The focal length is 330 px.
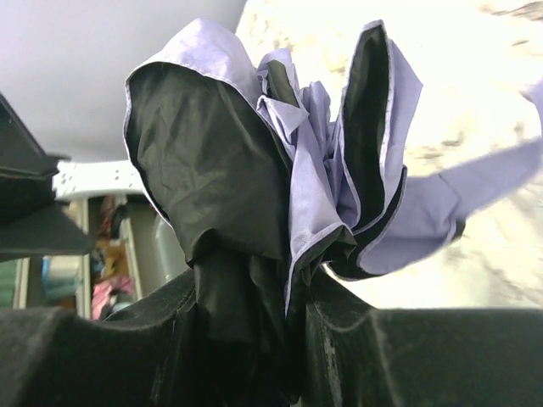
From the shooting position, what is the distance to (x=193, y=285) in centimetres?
9.4

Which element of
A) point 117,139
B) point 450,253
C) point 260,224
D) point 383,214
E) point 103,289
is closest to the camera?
point 260,224

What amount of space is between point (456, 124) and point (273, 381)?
27.5 centimetres

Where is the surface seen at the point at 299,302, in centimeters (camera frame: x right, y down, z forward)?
(0.7, 2.4, 8.3)

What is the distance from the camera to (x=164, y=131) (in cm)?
11.2

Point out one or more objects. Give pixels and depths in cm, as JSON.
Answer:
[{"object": "cloth", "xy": [254, 169], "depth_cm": 9.8}]

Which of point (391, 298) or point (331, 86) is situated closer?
point (391, 298)

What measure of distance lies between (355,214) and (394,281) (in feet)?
0.80

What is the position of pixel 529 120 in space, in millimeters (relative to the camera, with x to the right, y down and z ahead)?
(184, -61, 238)

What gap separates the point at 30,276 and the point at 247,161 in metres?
2.48

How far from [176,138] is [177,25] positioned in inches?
25.24

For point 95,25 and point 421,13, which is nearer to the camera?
point 421,13

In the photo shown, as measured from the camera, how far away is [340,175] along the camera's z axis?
0.364 ft

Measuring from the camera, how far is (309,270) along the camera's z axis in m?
0.09

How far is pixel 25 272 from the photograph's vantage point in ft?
6.56

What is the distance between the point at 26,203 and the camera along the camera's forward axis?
0.30 meters

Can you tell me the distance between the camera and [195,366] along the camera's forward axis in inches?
2.95

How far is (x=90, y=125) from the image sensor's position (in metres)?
0.72
